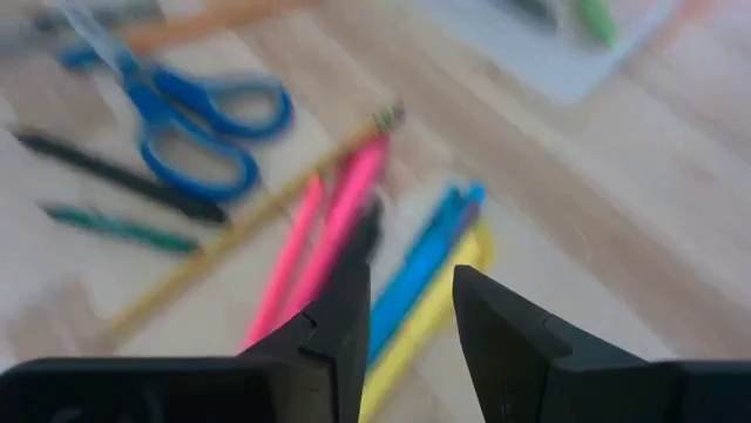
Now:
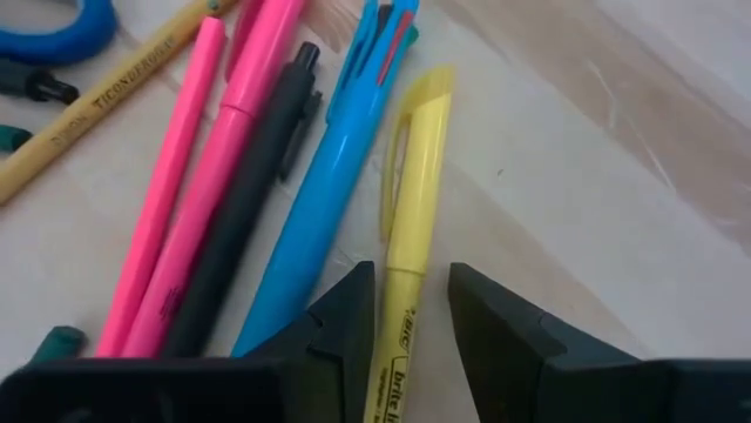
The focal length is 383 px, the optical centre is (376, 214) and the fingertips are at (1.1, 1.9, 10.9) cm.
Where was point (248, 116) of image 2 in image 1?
[338, 246]
